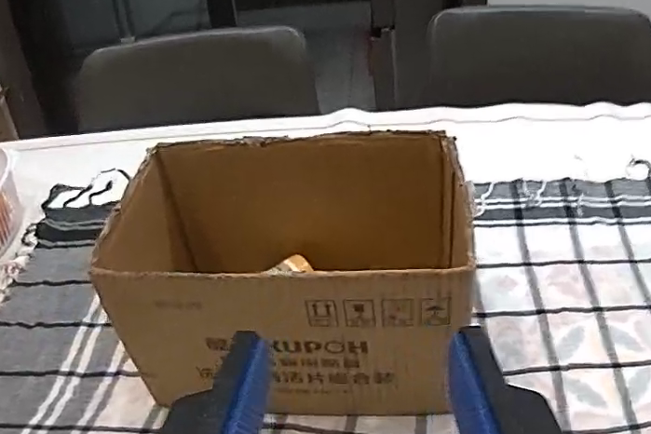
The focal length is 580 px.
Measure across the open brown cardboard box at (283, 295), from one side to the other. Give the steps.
True size ≈ 20.1 cm
Edge pixels: (283, 138), (283, 413)
Size in the image = 413 - 138 = 275 px
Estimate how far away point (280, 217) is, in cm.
46.5
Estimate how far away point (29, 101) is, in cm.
174.5
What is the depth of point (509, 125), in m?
0.717
